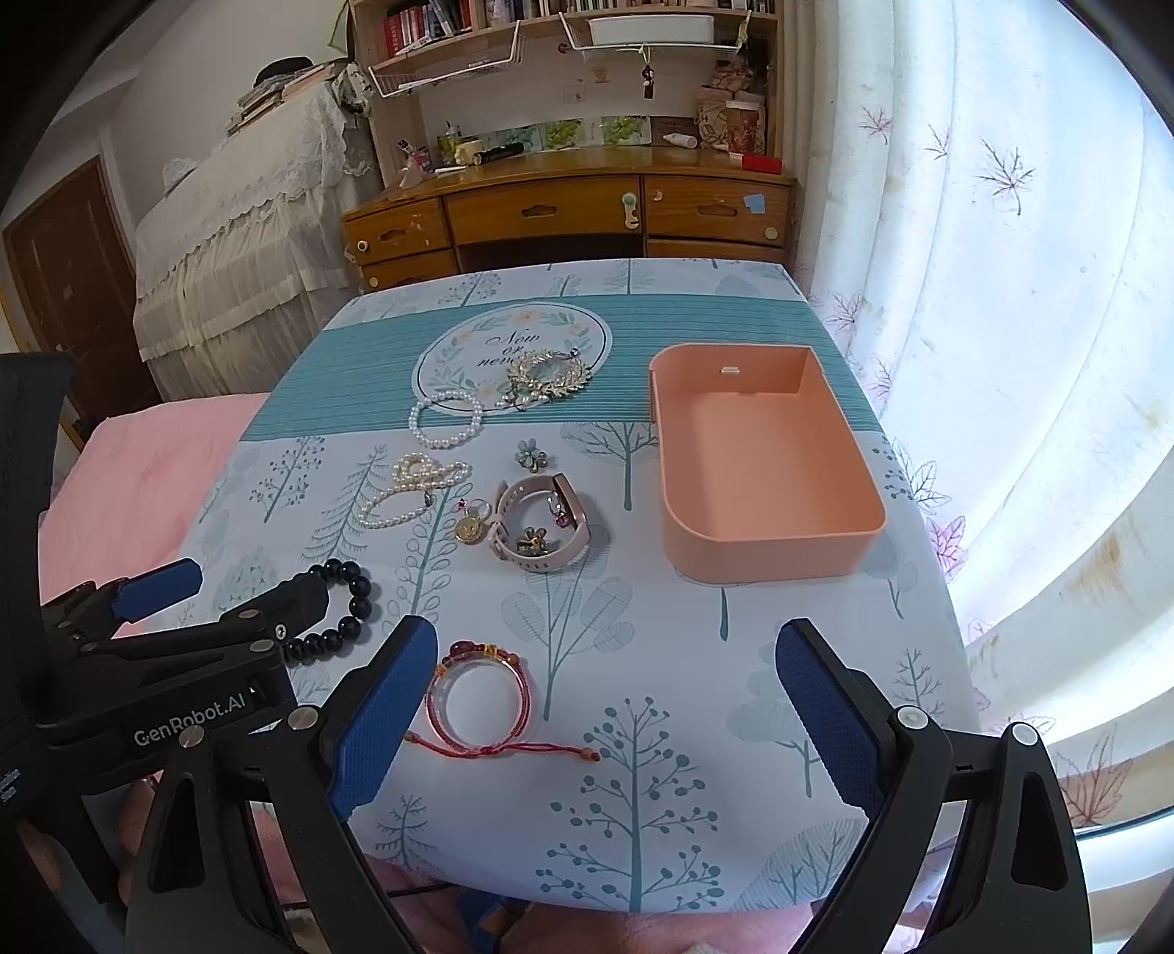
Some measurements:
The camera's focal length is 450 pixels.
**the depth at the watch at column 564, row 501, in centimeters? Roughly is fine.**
about 27cm

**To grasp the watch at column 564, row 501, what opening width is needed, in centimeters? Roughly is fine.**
about 6cm

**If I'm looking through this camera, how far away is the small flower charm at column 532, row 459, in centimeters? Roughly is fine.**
about 31cm

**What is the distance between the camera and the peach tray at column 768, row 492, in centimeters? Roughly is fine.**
about 29cm

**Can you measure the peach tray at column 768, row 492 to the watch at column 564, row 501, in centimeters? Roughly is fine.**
about 14cm

